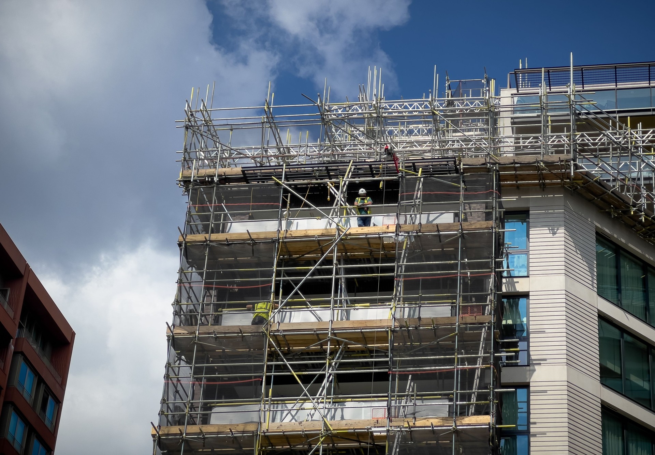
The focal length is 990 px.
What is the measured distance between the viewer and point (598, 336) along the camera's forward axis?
1340 inches

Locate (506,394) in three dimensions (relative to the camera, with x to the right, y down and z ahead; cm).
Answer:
(586, 548, 3247)

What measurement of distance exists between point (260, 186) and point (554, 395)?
1303 cm

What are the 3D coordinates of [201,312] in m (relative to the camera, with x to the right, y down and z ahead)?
(-4.32, 2.92, 33.91)

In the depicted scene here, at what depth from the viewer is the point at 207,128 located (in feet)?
132

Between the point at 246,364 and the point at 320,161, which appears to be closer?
the point at 246,364

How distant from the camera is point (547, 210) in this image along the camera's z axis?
35.7 meters

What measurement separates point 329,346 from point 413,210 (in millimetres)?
5932

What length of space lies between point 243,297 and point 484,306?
8429mm

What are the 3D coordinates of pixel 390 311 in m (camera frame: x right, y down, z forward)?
(2.10, 2.83, 33.19)

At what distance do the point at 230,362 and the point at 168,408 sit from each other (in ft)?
8.52

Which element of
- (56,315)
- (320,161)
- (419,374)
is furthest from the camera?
(56,315)

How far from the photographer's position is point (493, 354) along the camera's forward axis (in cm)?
3081

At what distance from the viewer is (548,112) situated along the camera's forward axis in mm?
44625

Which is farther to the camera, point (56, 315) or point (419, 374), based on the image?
point (56, 315)

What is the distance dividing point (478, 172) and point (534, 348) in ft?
23.0

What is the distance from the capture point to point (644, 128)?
44562 millimetres

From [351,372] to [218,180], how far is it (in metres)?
9.32

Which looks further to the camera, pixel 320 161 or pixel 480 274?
pixel 320 161

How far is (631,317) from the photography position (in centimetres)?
3516

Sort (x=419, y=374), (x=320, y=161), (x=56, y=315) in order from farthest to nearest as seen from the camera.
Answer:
(x=56, y=315) > (x=320, y=161) > (x=419, y=374)

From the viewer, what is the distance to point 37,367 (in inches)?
2084

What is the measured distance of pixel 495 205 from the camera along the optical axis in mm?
34125
